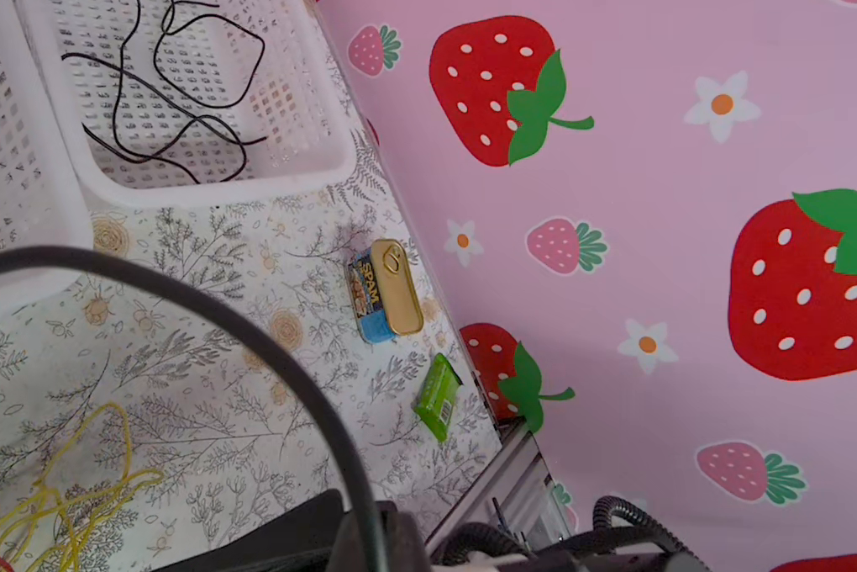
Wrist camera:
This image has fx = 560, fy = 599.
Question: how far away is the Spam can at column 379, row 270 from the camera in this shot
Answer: roughly 604mm

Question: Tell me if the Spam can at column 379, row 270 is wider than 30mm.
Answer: yep

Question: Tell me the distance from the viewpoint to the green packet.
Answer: roughly 640mm

